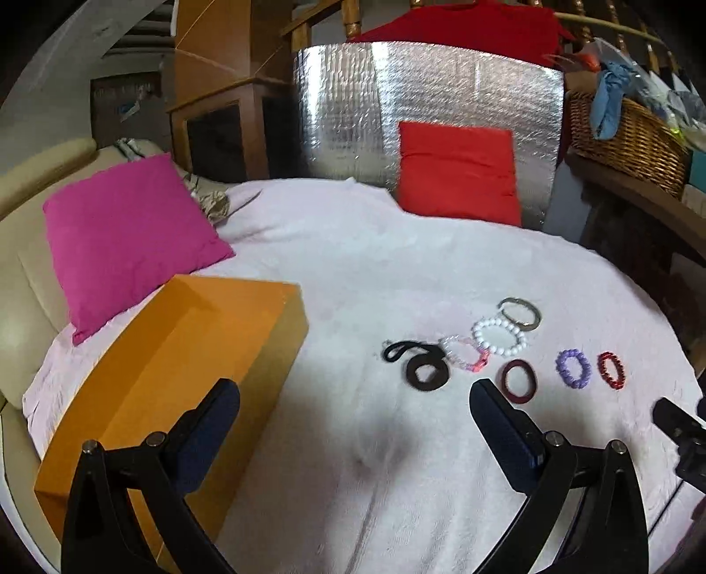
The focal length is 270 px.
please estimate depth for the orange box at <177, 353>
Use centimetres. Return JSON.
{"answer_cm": 28.0}
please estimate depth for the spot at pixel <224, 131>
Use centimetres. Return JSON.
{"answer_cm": 74.4}
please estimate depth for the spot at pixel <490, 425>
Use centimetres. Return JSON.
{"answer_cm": 8.4}
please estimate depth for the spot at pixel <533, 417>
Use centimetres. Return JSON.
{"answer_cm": 19.9}
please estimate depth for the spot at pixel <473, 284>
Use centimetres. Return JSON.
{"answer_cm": 37.9}
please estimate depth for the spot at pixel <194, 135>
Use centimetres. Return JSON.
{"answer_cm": 76.1}
